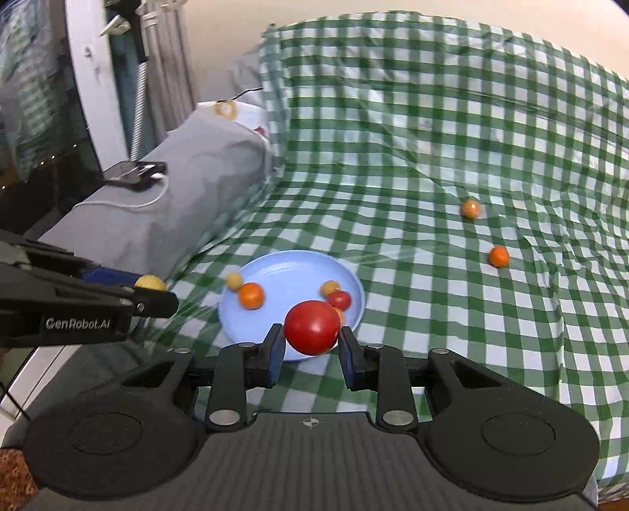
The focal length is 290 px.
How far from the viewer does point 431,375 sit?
0.277ft

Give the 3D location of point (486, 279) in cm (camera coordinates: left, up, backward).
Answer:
(-28.5, -2.4, -42.8)

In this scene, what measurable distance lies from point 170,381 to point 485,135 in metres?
0.743

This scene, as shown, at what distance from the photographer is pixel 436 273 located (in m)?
0.448

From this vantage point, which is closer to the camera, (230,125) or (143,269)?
(143,269)

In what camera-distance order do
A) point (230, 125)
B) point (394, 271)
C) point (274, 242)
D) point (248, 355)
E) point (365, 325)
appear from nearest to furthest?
point (248, 355) < point (365, 325) < point (394, 271) < point (274, 242) < point (230, 125)

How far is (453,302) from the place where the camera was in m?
0.401

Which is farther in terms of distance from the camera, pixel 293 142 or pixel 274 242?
pixel 293 142

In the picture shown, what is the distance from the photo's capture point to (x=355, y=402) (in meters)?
0.305

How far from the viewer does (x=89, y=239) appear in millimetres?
327

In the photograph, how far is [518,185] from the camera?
1.863 feet

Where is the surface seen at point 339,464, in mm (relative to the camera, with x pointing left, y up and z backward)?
(-5, -36, -44)

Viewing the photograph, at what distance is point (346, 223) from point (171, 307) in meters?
0.417

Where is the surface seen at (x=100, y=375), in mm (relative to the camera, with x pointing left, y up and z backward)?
(261, -135, -273)

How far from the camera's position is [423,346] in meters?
0.350

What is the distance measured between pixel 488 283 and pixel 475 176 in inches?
12.43

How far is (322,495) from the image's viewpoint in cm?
3.7

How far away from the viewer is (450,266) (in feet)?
1.496

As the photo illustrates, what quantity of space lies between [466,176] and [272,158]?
1.516 ft

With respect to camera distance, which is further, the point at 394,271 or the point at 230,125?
the point at 230,125

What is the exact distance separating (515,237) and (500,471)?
594 millimetres

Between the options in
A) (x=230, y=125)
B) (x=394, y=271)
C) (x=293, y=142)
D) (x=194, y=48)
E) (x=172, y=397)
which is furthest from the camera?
(x=194, y=48)

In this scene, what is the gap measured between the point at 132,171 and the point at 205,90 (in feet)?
2.499
